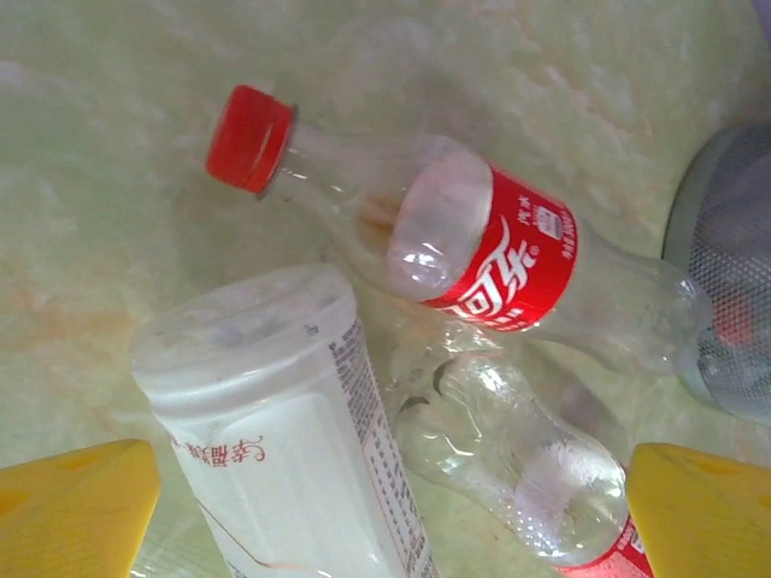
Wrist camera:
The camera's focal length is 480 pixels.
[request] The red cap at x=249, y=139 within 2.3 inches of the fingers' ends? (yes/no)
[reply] no
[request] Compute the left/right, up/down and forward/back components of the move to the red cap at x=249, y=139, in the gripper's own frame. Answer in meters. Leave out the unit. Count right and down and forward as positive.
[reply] [-0.04, -0.04, 0.07]
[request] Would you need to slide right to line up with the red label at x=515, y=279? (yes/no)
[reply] yes
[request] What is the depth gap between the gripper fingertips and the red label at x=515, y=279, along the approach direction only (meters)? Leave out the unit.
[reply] 0.08
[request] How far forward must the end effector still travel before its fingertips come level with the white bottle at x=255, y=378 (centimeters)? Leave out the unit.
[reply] 2
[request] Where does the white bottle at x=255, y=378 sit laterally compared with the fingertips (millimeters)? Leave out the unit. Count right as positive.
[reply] -34
